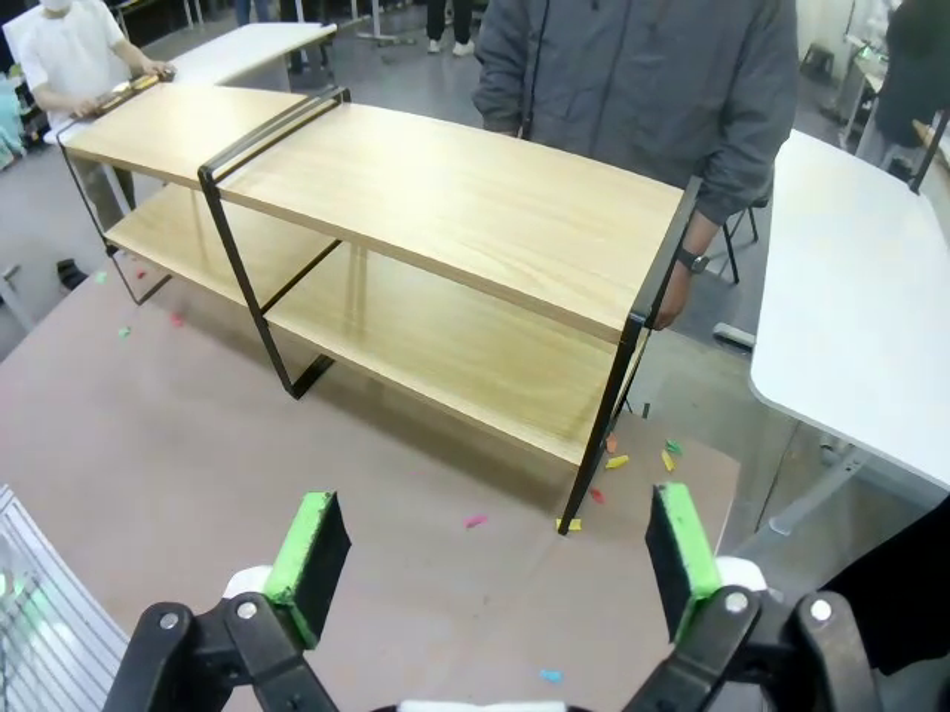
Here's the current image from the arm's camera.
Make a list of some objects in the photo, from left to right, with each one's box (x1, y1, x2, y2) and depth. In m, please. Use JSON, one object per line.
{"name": "white table", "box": [61, 22, 337, 141], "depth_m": 1.637}
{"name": "wooden two-tier shelf", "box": [64, 83, 696, 533], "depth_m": 0.361}
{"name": "green foam piece", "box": [263, 492, 334, 648], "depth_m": 0.100}
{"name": "green foam piece", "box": [658, 484, 721, 642], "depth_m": 0.099}
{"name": "white table", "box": [751, 132, 950, 534], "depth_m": 0.807}

